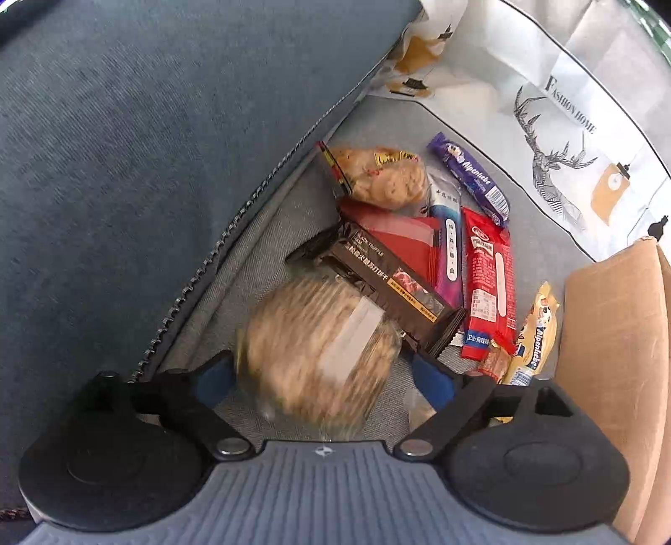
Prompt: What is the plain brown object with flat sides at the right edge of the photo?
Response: It appears to be a cardboard box.

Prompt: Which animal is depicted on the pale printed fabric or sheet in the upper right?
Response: A deer with large antlers is depicted on it.

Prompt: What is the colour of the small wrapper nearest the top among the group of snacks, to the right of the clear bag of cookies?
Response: The wrapper is purple.

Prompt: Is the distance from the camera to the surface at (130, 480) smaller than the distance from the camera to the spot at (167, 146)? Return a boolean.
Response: True

